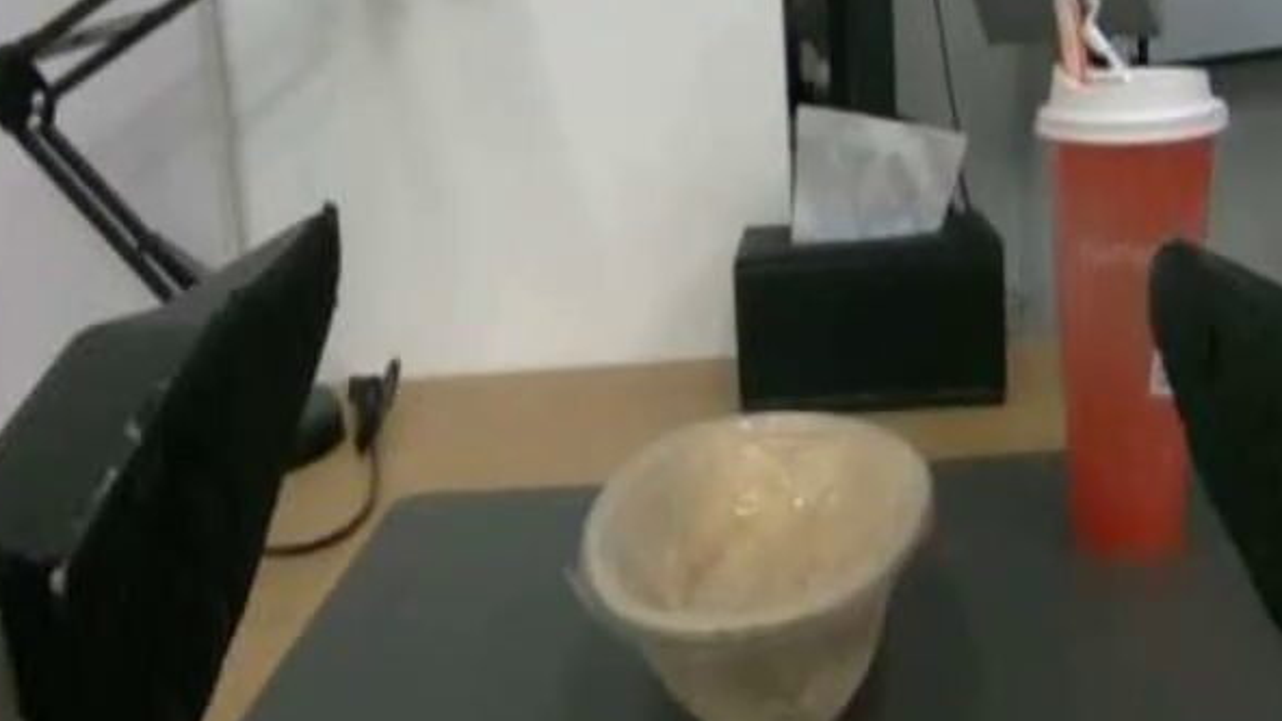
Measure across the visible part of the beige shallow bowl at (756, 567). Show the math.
Real size ≈ 14.0 cm
Edge pixels: (596, 501), (882, 619)
Apparent size = sqrt((882 - 596)^2 + (619 - 501)^2) = 309 px
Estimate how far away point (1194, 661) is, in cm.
46.9
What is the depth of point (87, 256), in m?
1.02
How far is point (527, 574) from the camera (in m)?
0.61
